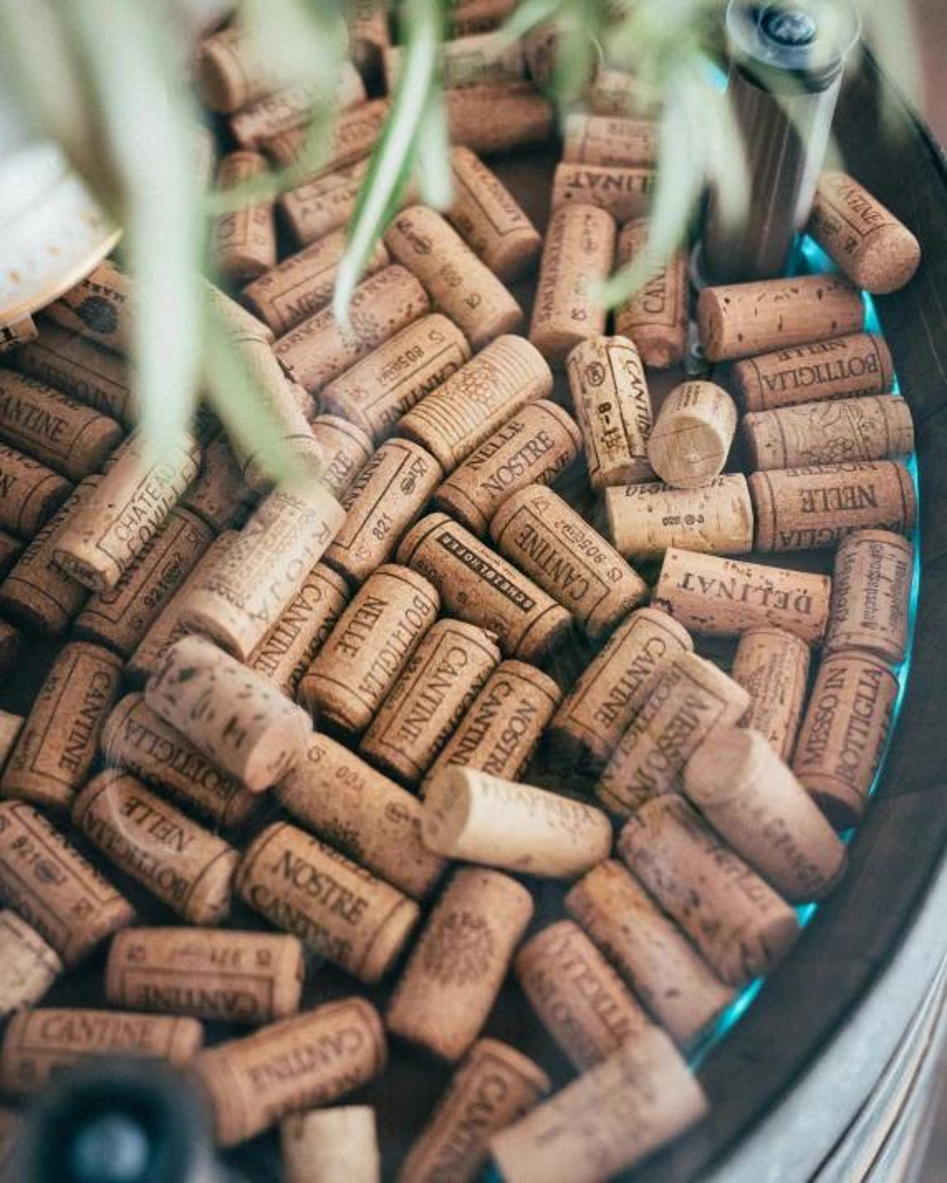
Prompt: What does the wine cork @ 206,973 measure across, in cm?
Response: 1.9 cm

Prompt: Measure longest side of the wine cork @ 206,973. I need it in cm.
Response: 4.2 cm

Prompt: To grasp the light colored cork @ 459,962, what opening width is needed, in cm?
Response: 2.1 cm

